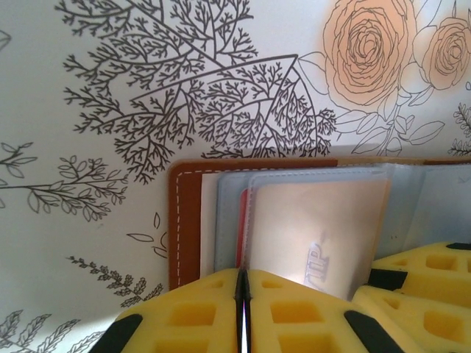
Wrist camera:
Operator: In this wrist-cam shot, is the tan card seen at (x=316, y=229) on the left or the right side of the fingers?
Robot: right
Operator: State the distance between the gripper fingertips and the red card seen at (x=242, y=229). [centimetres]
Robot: 1.8
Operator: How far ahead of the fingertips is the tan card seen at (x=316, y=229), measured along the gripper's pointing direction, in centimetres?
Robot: 1.1
